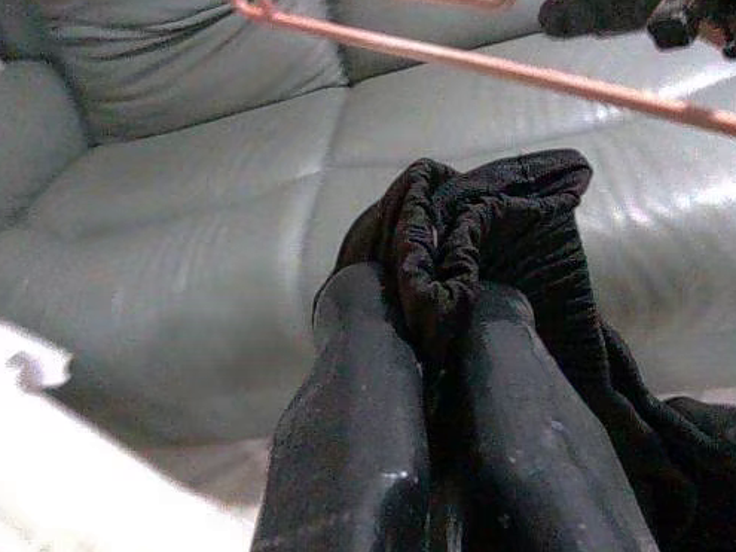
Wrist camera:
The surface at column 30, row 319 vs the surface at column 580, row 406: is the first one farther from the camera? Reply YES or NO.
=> YES
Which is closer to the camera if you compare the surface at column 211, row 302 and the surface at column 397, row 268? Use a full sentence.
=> Between the surface at column 211, row 302 and the surface at column 397, row 268, the one more in the foreground is the surface at column 397, row 268.
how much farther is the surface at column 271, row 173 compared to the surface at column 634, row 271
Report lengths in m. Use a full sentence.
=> The distance from the camera to the surface at column 271, row 173 exceeds that to the surface at column 634, row 271 by 0.236 m.
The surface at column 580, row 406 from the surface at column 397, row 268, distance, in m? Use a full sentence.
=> The distance from the surface at column 580, row 406 to the surface at column 397, row 268 is 0.031 m.
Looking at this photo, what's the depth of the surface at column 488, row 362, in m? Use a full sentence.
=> The range from the camera to the surface at column 488, row 362 is 0.069 m.
